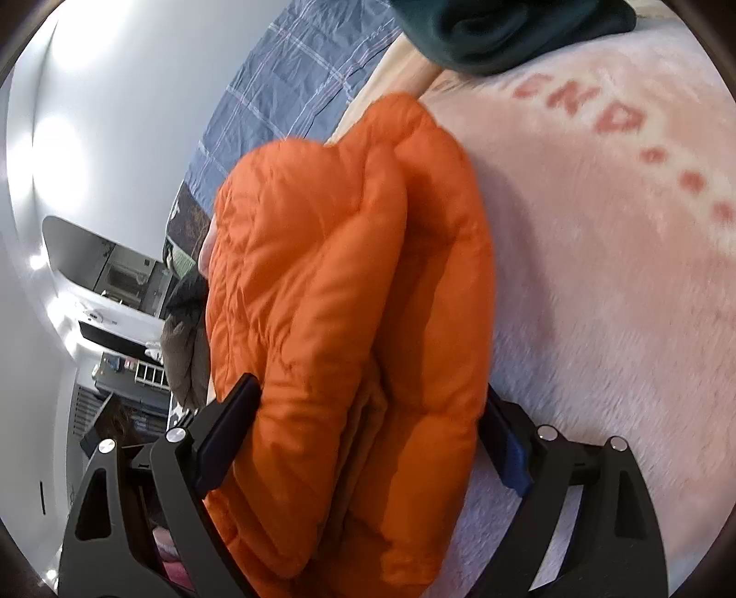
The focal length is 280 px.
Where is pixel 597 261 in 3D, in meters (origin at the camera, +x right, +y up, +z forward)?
(0.084, 0.014, 0.076)

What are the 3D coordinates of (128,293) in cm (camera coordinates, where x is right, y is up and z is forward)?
(-336.5, 9.5, 299.1)

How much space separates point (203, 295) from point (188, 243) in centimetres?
113.7

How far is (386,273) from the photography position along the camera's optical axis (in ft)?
0.270

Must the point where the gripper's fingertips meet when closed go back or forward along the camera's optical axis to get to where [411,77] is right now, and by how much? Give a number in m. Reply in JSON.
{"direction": "forward", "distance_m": 0.224}

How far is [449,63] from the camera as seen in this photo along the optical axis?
0.551 feet

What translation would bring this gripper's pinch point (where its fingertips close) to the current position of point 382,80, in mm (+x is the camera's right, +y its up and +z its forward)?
(34, 458, 294)

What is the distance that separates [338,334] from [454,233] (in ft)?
0.160

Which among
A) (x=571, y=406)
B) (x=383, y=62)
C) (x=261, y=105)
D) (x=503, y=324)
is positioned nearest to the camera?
(x=571, y=406)

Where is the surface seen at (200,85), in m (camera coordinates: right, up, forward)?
(-0.723, 0.948, 0.814)

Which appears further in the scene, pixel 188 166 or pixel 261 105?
pixel 188 166

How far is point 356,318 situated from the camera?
0.079m

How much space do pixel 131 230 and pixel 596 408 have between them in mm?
2284

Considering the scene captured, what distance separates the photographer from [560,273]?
0.292 feet

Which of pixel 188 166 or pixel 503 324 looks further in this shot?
pixel 188 166

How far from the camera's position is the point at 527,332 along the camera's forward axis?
0.318ft

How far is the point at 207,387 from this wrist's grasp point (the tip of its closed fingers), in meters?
0.612

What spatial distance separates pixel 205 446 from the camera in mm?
68

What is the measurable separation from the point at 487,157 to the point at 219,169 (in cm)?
122.2

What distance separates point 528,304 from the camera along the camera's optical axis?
9.9 cm

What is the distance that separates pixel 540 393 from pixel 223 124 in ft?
4.214

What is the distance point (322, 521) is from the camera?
7.7 centimetres

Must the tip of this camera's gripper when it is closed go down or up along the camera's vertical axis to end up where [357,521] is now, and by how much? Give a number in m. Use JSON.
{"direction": "down", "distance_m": 0.044}

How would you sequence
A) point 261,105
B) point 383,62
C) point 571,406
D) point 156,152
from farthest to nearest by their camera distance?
point 156,152 > point 261,105 > point 383,62 > point 571,406

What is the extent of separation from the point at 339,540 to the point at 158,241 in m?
2.095

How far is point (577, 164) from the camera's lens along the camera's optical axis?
8.7cm

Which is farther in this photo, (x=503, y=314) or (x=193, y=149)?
(x=193, y=149)
